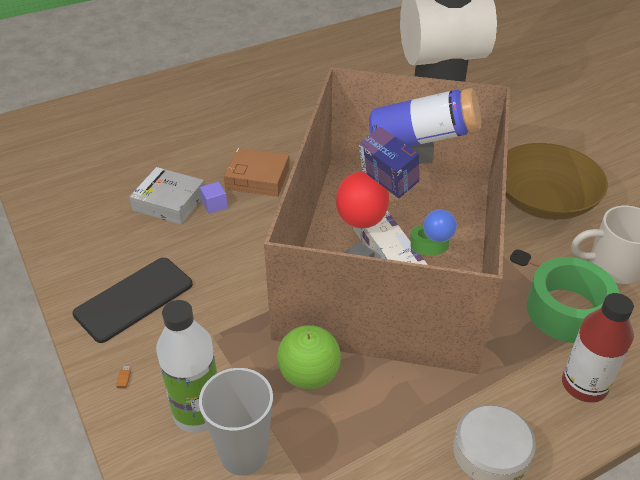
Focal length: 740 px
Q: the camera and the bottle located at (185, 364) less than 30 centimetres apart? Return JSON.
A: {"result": false}
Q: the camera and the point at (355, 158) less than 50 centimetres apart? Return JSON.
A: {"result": false}
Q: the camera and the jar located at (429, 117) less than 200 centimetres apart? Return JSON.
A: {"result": true}
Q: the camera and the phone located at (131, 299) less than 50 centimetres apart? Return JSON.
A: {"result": false}
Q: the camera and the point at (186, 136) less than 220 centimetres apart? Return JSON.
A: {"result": true}
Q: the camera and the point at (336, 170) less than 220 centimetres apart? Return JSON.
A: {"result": true}
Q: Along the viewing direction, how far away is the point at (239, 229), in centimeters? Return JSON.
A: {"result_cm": 108.4}
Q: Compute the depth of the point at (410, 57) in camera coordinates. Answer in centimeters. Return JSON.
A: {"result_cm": 115.8}
